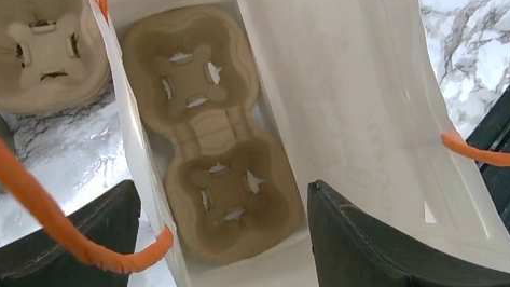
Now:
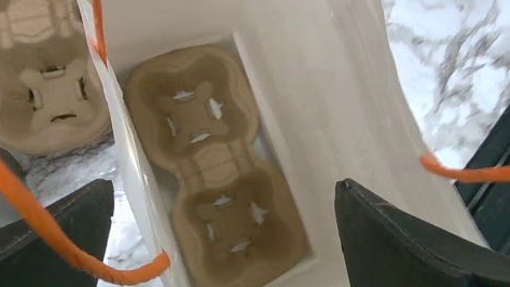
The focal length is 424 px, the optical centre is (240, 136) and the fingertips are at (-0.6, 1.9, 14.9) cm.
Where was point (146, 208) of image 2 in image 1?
[150, 182]
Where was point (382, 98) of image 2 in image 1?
[401, 70]
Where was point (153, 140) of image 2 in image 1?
[149, 104]
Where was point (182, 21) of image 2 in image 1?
out of view
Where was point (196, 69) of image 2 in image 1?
[195, 30]
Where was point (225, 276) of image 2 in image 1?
[218, 244]
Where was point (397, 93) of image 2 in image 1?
[423, 65]
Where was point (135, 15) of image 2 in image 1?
out of view
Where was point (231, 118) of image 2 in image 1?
[229, 83]
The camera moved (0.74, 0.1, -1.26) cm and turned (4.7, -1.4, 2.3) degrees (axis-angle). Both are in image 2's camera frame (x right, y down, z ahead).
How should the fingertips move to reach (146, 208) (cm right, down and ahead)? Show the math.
In image 1: (150, 182)
Lens distortion: small
Without the rotation = (150, 182) rotated by (-4.7, 1.4, -2.3) degrees = (162, 221)
Shift in x = 162 - 146 = 16 px
Pixels from centre = 162 - 240 = -78 px
Depth = (focal length * move right - pixels from centre * move ahead) / shift = (424 * 0.74 - (-78) * (-1.26)) / 16 = (313.76 - 98.28) / 16 = 215.48 / 16 = 13.5 cm
Right of the camera = (x - centre x) * depth / focal length = (146 - 240) * 13.5 / 424 = -3.0 cm
Down from the camera = (y - centre y) * depth / focal length = (208 - 136) * 13.5 / 424 = 2.3 cm
Offset = (right, down, depth) - fingertips = (-3.0, 2.3, 13.5) - (-0.6, 1.9, 14.9) = (-2.4, 0.4, -1.4) cm
Would closing now pinch that exact spot? maybe
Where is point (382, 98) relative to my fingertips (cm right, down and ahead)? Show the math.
In image 1: (401, 70)
Lens distortion: small
Without the rotation = (401, 70) rotated by (-4.7, 1.4, -2.3) degrees = (409, 98)
Shift in x = 409 - 382 = 27 px
Pixels from centre = 409 - 240 = 169 px
Depth = (focal length * move right - pixels from centre * move ahead) / shift = (424 * 0.74 - 169 * (-1.26)) / 27 = (313.76 - (-212.94)) / 27 = 526.7 / 27 = 19.5 cm
Right of the camera = (x - centre x) * depth / focal length = (382 - 240) * 19.5 / 424 = 6.5 cm
Down from the camera = (y - centre y) * depth / focal length = (98 - 136) * 19.5 / 424 = -1.7 cm
Offset = (right, down, depth) - fingertips = (6.5, -1.7, 19.5) - (-0.6, 1.9, 14.9) = (7.1, -3.6, 4.6) cm
Would closing now pinch that exact spot? no
